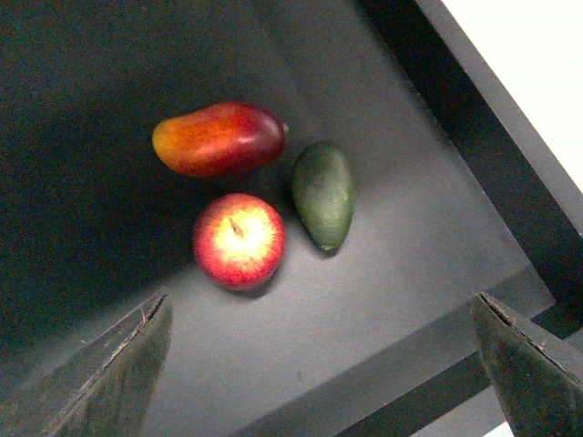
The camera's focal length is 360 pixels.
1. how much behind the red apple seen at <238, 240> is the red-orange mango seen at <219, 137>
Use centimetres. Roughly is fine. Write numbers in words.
Five centimetres.
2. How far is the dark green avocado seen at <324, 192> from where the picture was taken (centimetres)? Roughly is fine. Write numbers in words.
Thirty-two centimetres.
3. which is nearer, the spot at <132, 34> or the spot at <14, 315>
The spot at <14, 315>.
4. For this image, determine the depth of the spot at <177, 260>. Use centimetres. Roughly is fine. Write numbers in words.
Thirty-three centimetres.
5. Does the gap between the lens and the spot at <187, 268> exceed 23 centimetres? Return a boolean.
True
